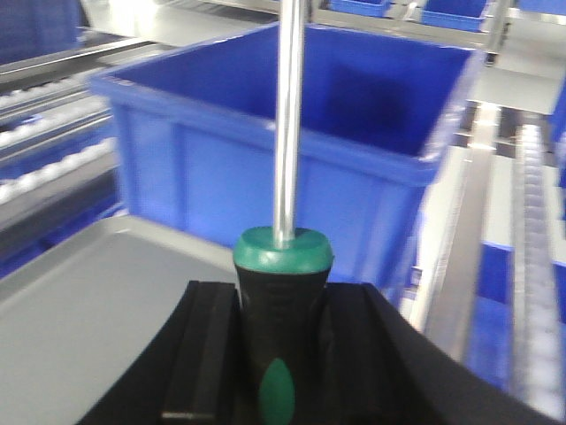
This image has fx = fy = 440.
Taking depth into account, the spot at (478, 169) and the spot at (469, 201) are 105 mm apart.
The Euclidean distance from the spot at (430, 314) to the spot at (81, 259) measures 353 mm.
Looking through the camera, the spot at (371, 312) is about 104 mm away.
The photo places the spot at (430, 314) at a depth of 415 mm.
In camera coordinates, the spot at (478, 169) has a depth of 666 mm.
From the lens, the spot at (144, 407) is about 73 mm away.
With the spot at (198, 284) set to zero depth, the spot at (81, 259) sits at 339 mm.
The scene depth at the spot at (469, 201) is 585 mm.
